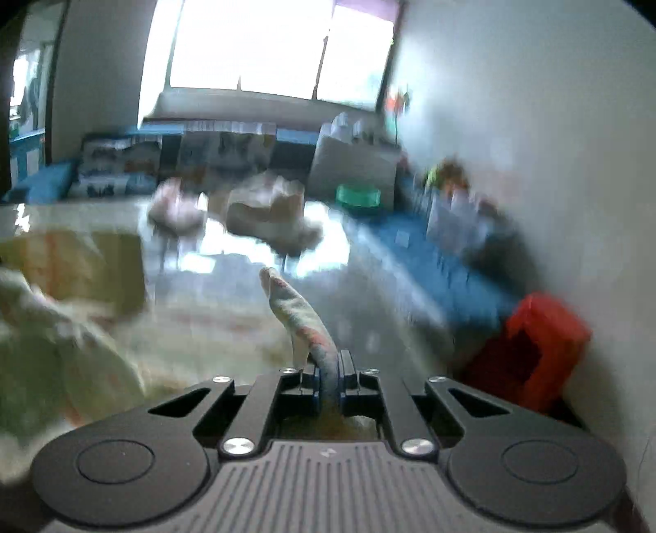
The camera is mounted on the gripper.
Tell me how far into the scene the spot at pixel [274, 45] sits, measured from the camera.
Approximately 2118 mm.
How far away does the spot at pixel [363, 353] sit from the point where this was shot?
I'd say 343 mm.
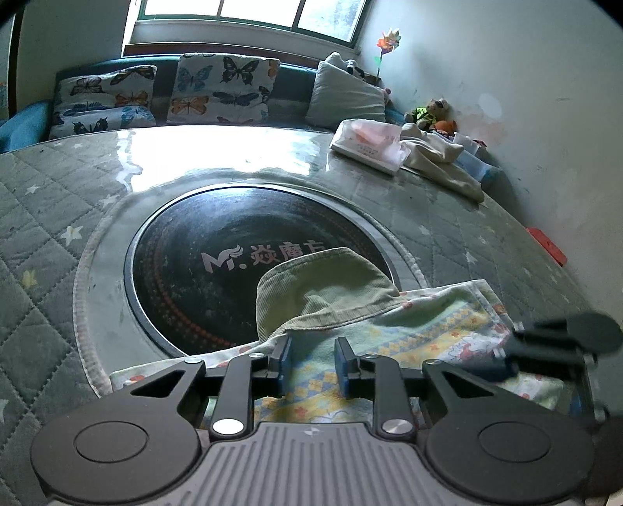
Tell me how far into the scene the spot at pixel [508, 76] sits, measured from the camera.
Approximately 1190 mm.
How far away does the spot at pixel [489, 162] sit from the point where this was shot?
I'd say 1467 mm.
